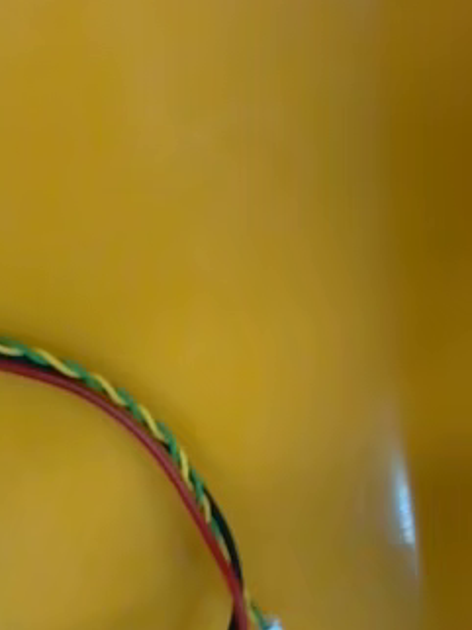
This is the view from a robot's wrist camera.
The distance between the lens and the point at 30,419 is 12.5 cm.
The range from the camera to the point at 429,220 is 13.0 cm.
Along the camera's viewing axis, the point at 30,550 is 13.2 cm out.
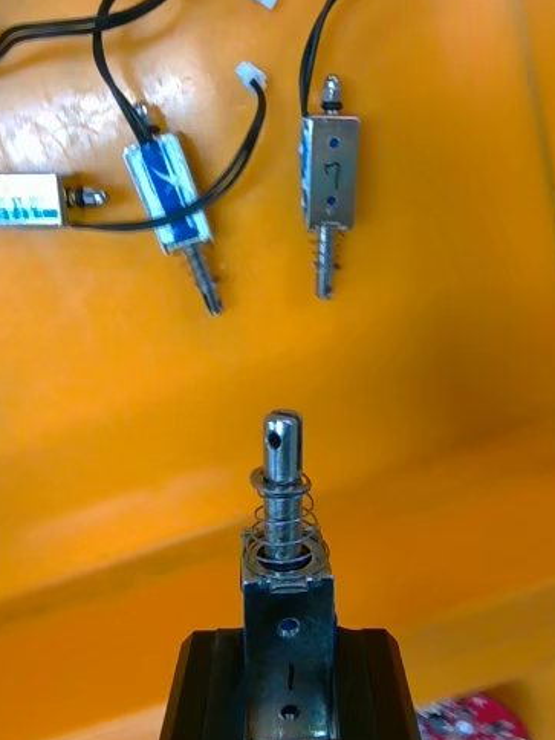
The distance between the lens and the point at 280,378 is 19.9 cm.
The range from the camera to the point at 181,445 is 20.6 cm.
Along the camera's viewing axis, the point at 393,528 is 19.0 cm out.
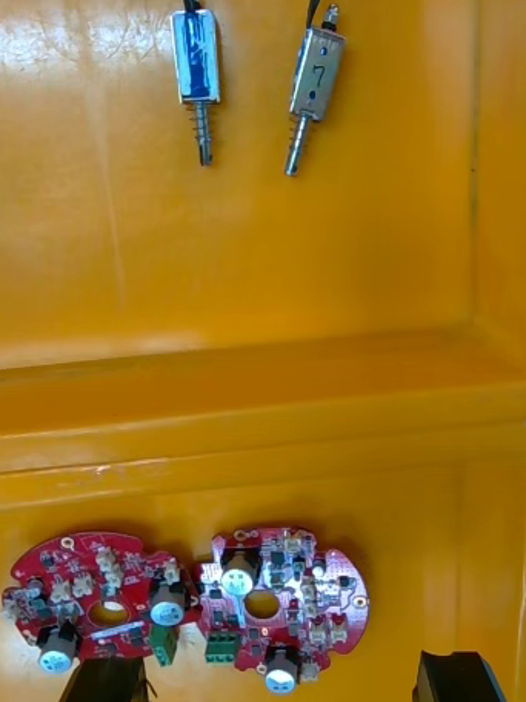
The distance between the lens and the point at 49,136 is 24.6 cm.
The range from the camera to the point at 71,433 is 21.3 cm.
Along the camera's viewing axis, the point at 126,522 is 29.3 cm out.
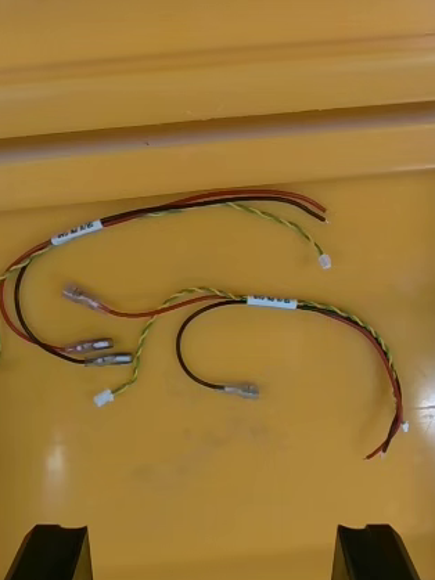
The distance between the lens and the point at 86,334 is 25.6 cm.
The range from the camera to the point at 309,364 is 26.9 cm.
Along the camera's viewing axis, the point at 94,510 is 29.8 cm out.
